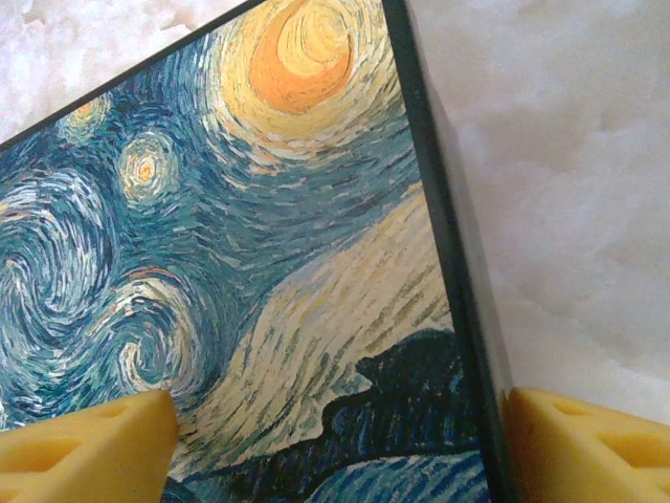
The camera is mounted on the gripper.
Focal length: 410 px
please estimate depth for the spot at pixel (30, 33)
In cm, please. 30.5 centimeters
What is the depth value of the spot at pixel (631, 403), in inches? 5.0 inches
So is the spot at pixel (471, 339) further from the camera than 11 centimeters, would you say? no
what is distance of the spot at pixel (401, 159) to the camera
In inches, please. 3.1 inches
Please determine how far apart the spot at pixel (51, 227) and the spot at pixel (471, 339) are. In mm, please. 123 millimeters
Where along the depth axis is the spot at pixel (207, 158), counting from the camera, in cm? 9.8 centimeters
